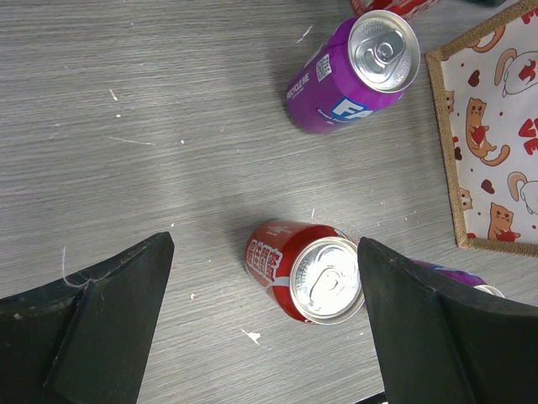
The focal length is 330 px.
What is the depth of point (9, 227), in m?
0.25
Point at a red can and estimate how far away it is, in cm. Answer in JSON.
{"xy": [305, 263], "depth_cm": 19.2}
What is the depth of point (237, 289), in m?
0.30
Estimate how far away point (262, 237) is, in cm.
25.7
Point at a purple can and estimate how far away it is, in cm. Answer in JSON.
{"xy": [363, 69], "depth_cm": 20.9}
